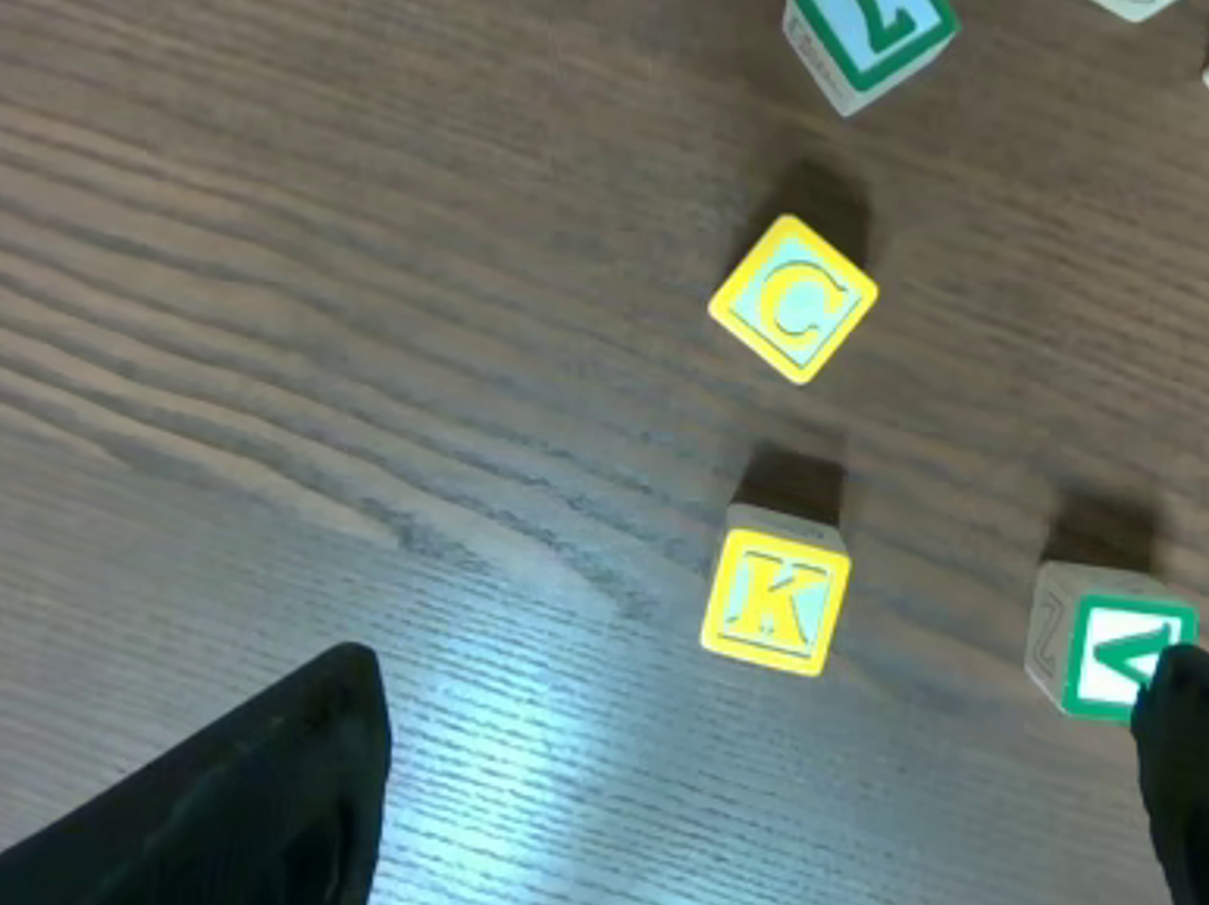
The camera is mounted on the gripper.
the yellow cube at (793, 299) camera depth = 23.8 cm
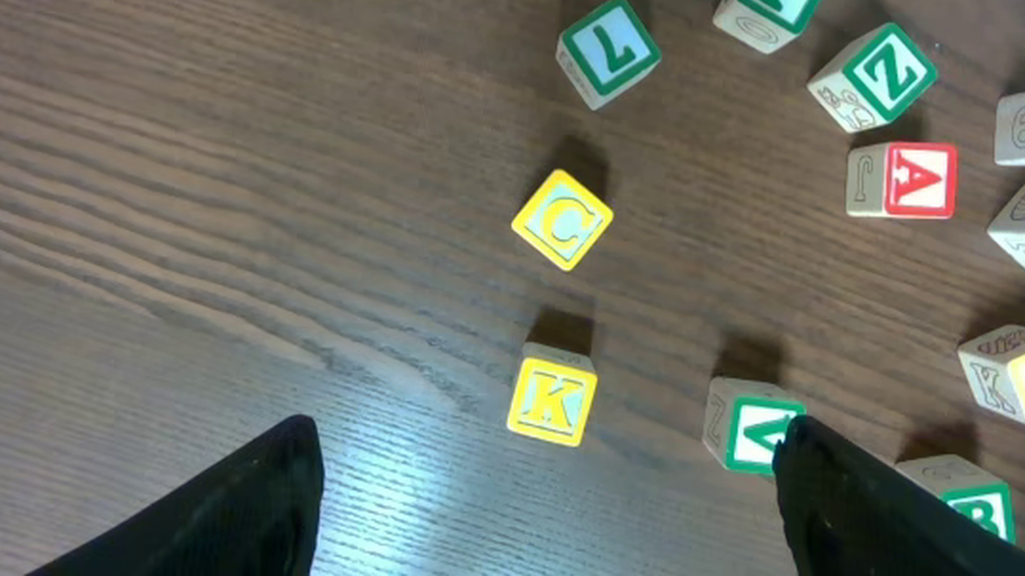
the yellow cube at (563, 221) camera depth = 24.1 cm
